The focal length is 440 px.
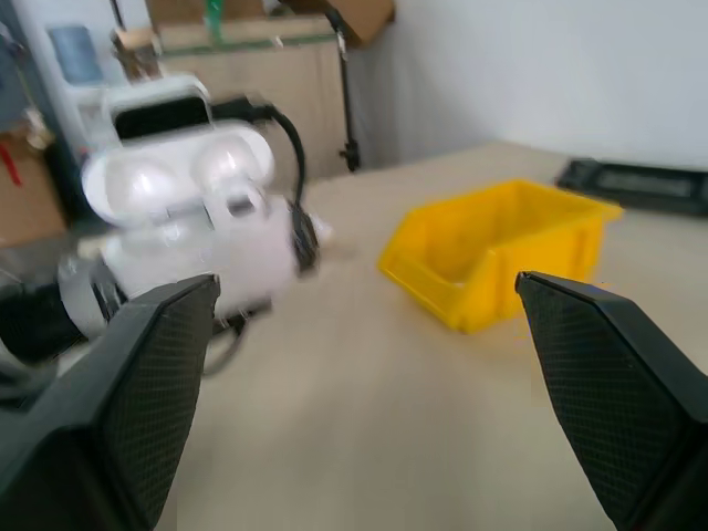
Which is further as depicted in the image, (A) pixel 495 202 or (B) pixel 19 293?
(A) pixel 495 202

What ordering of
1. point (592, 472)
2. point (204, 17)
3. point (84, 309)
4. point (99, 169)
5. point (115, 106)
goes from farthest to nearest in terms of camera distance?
point (204, 17) > point (84, 309) > point (115, 106) > point (99, 169) > point (592, 472)

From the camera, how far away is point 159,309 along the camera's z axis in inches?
2.87

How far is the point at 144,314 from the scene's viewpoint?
72 mm

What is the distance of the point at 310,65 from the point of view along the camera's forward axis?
1002 mm

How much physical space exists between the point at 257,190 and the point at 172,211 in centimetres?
2.8

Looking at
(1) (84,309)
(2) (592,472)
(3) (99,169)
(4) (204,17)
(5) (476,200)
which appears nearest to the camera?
(2) (592,472)

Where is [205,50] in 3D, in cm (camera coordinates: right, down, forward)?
(-30.1, -45.0, 90.7)

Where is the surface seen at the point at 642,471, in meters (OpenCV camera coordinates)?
(0.042, 0.030, 0.062)

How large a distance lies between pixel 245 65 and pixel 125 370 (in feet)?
3.317

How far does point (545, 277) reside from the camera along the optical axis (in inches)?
3.81

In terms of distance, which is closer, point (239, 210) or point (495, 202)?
point (239, 210)

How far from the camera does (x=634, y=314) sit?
7.2 cm

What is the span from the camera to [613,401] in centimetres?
6.8

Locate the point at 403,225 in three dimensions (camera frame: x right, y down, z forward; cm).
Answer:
(5.0, -3.6, 40.1)

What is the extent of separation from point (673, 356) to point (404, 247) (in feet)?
1.125

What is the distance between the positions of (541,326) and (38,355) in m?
0.282

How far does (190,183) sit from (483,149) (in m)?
0.842

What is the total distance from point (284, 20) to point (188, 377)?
103.2 centimetres

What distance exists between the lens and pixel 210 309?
10.2cm

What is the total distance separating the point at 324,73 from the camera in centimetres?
102.3

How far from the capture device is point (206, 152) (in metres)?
0.140

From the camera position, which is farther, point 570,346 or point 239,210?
point 239,210
